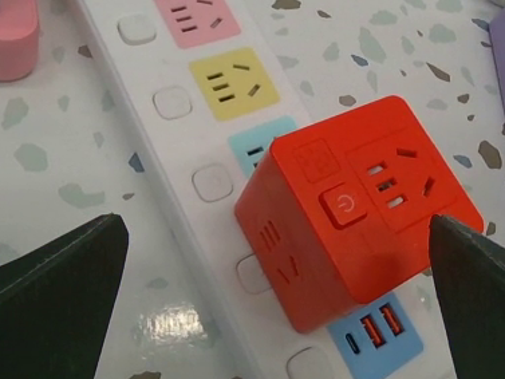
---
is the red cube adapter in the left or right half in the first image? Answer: right
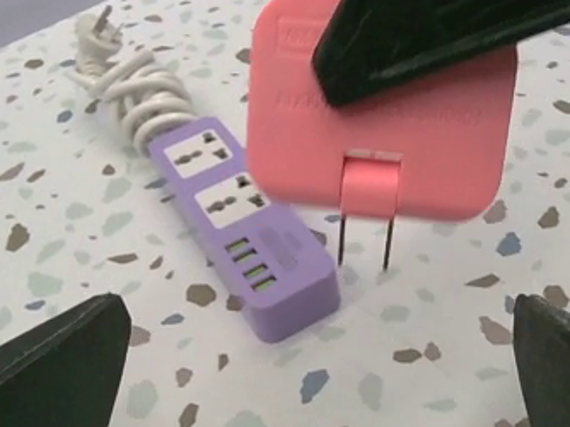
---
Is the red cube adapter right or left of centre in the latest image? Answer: right
